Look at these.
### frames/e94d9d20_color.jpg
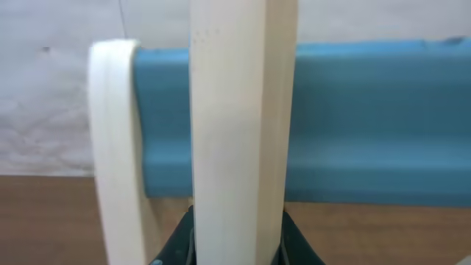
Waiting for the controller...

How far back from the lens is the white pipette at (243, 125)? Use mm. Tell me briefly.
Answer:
Depth: 55 mm.
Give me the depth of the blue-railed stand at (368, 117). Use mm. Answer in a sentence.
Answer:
I'd estimate 78 mm.
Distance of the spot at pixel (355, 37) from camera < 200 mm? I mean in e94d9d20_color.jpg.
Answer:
no
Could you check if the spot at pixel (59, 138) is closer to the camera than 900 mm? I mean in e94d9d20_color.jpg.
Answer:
yes
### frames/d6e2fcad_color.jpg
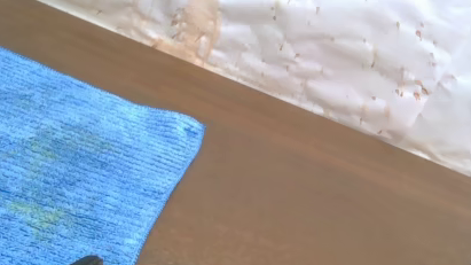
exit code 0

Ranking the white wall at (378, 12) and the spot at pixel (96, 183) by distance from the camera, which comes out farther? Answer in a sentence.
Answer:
The farther one is the white wall at (378, 12).
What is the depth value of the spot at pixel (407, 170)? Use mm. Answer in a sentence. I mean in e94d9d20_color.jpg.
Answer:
The depth is 79 mm.
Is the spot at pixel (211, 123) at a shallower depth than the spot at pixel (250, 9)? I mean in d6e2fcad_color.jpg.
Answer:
yes
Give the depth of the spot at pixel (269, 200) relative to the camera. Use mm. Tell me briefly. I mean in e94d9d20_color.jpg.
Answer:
62 mm from the camera.
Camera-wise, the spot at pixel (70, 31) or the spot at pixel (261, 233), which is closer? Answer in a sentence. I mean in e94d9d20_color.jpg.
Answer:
I'd say the spot at pixel (261, 233).
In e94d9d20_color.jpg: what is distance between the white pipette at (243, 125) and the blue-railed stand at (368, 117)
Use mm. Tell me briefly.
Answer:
About 47 mm, straight-line.
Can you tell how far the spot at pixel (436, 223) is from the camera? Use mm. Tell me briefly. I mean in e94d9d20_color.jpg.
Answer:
Looks like 343 mm.
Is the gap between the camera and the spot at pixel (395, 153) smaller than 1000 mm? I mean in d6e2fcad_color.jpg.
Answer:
yes
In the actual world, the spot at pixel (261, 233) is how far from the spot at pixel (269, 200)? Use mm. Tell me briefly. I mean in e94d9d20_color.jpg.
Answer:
Looks like 9 mm.
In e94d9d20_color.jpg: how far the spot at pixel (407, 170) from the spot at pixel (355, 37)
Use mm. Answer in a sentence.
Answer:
I'd say 332 mm.
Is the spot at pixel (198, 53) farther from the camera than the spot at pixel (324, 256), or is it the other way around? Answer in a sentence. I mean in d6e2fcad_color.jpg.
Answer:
The spot at pixel (198, 53) is further.
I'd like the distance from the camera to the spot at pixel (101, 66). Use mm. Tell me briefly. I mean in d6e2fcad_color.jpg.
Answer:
Somewhere near 501 mm.
